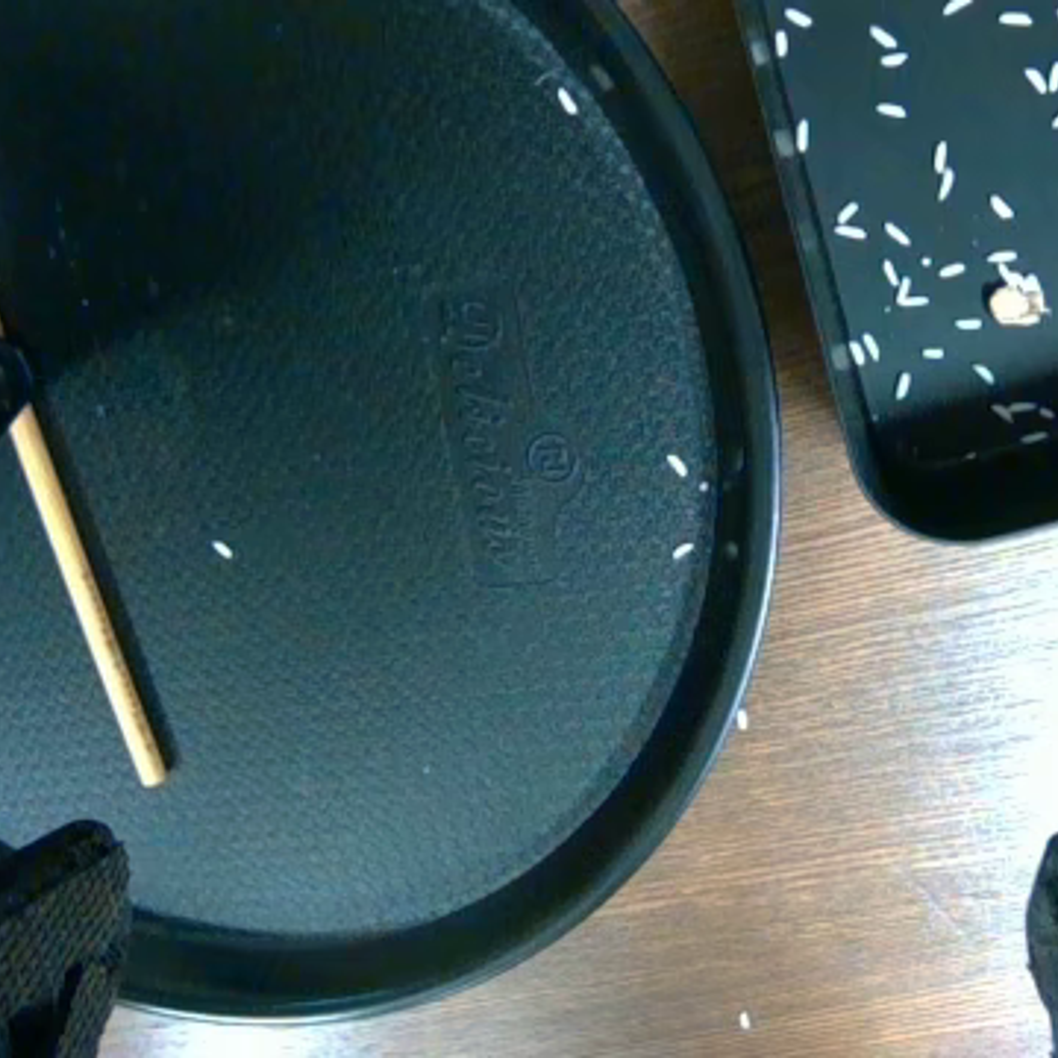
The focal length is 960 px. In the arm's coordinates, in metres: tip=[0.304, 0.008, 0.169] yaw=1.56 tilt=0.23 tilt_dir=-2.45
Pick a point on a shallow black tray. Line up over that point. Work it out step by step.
Shallow black tray: pixel (357, 236)
Going straight down, the gripper lands at: (674, 499)
Gap right in the image ~ -0.087 m
Gap up in the image ~ 0.069 m
Image right, in the arm's axes = (cos(yaw), sin(yaw)) = (cos(1.56), sin(1.56)) = (0.011, 1.000)
Image up, in the arm's axes = (-sin(yaw), cos(yaw)) = (-1.000, 0.011)
Move = gap right * image right + gap up * image up = -0.087 * (0.011, 1.000) + 0.069 * (-1.000, 0.011) = (-0.070, -0.086) m
New position = tip + move = (0.304, 0.008) + (-0.070, -0.086) = (0.234, -0.078) m
Length of the move = sqrt((-0.070)**2 + (-0.086)**2) = 0.111 m
Lined up to begin with (within 0.02 m)? 0.111 >= 0.02, so no
